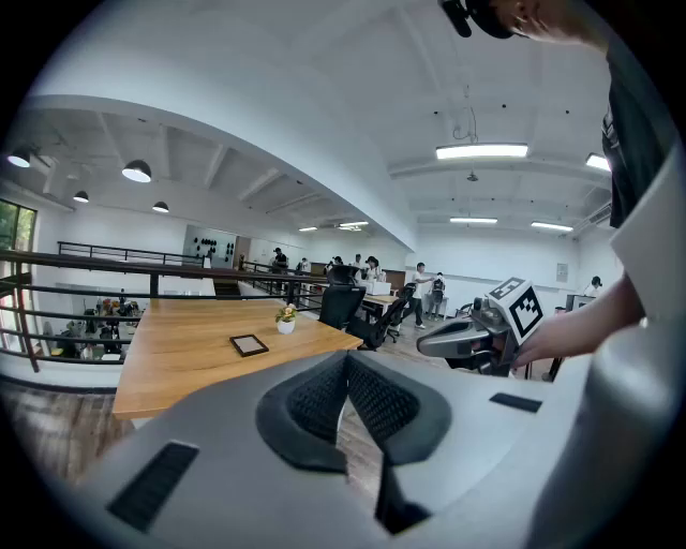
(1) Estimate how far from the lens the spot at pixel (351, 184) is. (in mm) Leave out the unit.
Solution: 2325
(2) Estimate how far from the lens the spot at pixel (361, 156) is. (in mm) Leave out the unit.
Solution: 2481
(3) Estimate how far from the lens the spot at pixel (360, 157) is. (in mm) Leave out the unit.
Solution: 2460
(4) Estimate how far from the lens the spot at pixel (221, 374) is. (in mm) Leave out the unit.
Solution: 369
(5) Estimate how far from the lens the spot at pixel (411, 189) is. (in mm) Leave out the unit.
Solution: 3660
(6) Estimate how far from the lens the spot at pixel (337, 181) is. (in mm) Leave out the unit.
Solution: 2066
